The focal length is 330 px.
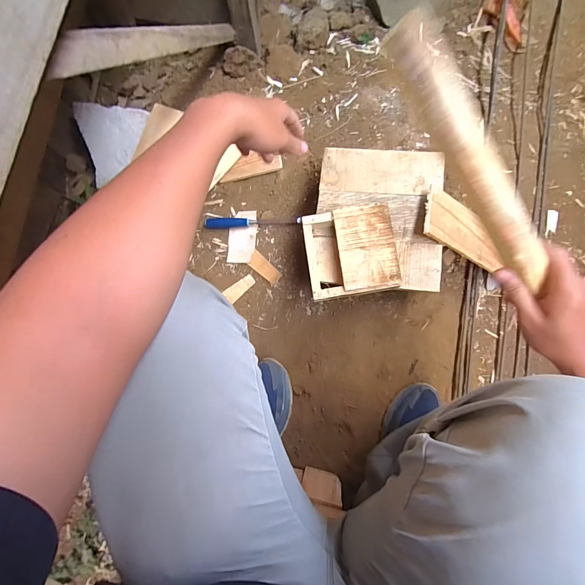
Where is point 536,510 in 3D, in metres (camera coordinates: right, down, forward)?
(0.146, 0.130, 0.195)

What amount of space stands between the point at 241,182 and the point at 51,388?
683mm

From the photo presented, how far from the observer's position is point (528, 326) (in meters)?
0.350

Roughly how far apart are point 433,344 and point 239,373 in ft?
1.684

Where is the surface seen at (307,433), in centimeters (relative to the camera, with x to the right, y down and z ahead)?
(2.9, 27.8, 64.2)

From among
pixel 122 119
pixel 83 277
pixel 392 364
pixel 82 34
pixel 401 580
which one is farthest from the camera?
pixel 122 119

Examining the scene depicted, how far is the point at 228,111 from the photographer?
0.298m

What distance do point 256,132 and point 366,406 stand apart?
0.525 m

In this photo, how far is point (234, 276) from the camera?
29.18 inches

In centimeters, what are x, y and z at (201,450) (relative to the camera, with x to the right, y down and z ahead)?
(-7.8, 13.6, 28.2)

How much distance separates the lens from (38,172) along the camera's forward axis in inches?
26.96

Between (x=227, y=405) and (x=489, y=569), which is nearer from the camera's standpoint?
(x=489, y=569)

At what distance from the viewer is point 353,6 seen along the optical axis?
894 mm

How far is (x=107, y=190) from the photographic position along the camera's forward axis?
23.7 centimetres

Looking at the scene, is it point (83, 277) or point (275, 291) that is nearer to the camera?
point (83, 277)

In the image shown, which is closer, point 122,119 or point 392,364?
point 392,364

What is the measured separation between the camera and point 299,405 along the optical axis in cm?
65.1

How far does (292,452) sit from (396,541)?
0.376 meters

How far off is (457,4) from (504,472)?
1169 mm

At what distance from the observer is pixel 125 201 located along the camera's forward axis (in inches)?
9.24

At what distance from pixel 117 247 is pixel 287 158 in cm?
62.1

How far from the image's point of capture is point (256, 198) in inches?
30.82

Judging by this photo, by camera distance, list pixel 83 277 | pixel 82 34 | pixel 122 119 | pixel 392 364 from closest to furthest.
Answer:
pixel 83 277 → pixel 82 34 → pixel 392 364 → pixel 122 119
